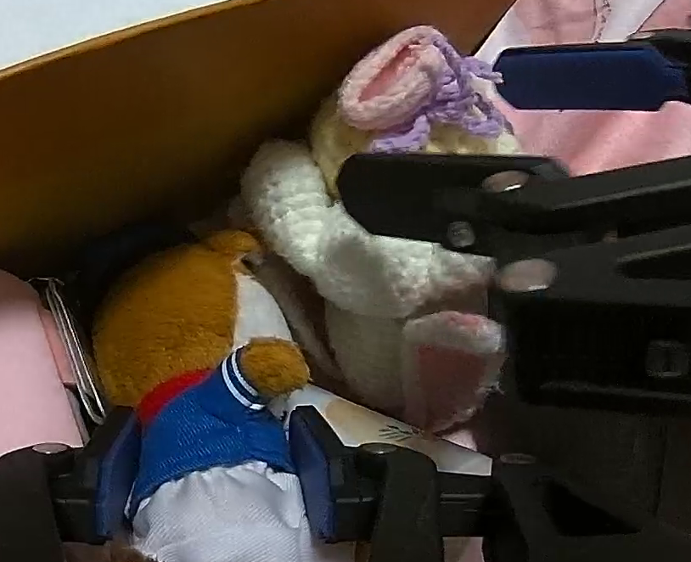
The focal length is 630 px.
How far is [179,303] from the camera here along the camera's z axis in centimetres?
15.4

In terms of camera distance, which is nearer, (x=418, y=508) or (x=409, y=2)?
(x=418, y=508)

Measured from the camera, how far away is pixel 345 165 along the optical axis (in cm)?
13.3

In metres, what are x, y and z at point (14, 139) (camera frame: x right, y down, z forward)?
(-0.066, -0.029, 0.113)

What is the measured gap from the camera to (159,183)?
167 mm

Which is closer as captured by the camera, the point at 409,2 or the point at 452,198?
the point at 452,198

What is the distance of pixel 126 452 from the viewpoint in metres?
0.11

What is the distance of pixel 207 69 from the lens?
13.3 centimetres

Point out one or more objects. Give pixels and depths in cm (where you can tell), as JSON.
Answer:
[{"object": "purple bow", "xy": [452, 99], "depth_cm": 15.0}, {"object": "dark block", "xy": [641, 470]}, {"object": "wire clip", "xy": [72, 334]}]

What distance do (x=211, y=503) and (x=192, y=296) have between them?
58 mm

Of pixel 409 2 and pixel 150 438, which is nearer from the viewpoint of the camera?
pixel 150 438

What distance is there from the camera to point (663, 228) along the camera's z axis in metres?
0.09

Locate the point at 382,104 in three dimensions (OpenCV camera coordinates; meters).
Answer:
(0.010, -0.041, 0.146)

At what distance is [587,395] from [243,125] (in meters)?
0.12

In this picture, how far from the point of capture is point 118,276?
6.56 inches

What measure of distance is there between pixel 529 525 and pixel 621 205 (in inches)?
1.81

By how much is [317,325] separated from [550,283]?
4.06 inches

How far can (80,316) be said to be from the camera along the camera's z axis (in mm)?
161
